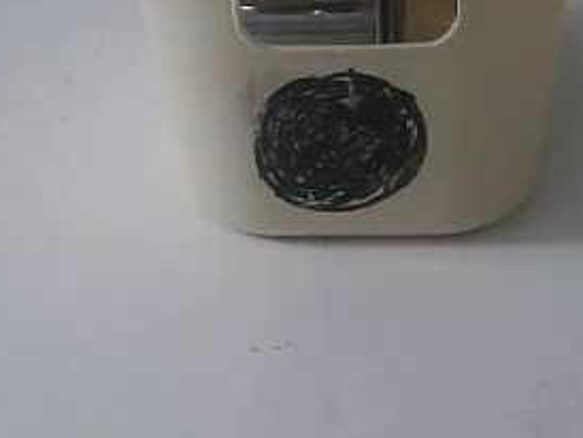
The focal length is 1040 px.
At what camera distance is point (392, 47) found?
381 millimetres

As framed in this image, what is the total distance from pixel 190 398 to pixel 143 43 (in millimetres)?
315

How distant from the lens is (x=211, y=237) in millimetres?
452

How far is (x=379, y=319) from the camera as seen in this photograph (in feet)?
1.303

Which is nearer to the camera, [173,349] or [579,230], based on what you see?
[173,349]

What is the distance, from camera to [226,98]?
0.403 metres

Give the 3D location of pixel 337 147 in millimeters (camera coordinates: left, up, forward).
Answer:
(-18, 28, 411)

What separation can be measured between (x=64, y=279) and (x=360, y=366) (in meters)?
0.133

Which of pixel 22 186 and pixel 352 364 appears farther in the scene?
pixel 22 186

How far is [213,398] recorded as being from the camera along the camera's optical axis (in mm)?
363

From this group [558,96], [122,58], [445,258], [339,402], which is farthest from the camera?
[122,58]

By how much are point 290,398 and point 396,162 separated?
109 mm

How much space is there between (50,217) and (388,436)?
0.667 feet

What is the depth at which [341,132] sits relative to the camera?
0.406 metres

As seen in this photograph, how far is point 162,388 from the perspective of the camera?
36.9 centimetres

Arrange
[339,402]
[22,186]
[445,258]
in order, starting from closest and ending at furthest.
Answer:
[339,402], [445,258], [22,186]

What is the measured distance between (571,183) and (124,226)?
0.201 metres

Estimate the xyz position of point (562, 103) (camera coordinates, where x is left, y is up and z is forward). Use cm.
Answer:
(-13.9, 5.9, 53.8)

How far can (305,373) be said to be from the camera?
14.63 inches

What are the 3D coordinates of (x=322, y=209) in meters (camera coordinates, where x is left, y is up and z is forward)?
(-0.013, 0.004, 0.431)

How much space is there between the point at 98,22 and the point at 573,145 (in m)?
0.308

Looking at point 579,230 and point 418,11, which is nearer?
point 418,11

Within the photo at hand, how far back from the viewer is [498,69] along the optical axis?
39.2cm
